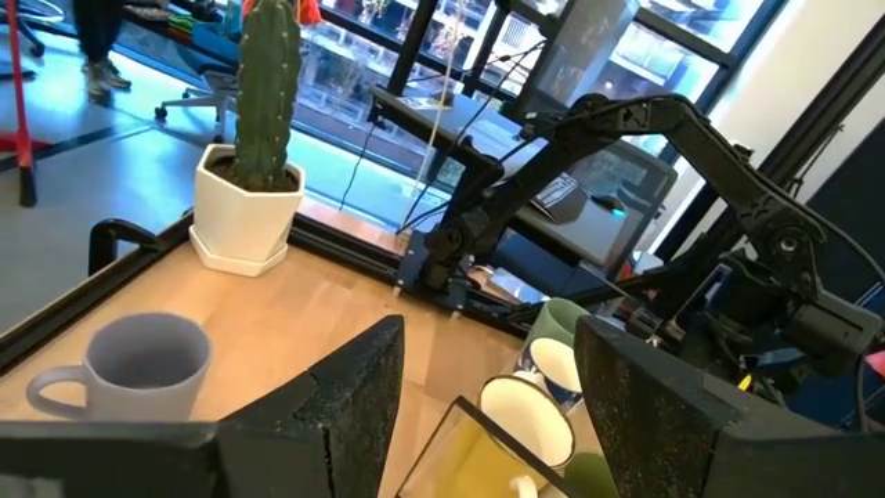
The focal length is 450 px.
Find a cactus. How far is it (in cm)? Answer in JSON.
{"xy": [271, 33], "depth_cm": 49.1}
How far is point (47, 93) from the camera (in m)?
2.456
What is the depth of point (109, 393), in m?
0.349
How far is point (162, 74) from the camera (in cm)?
335.8
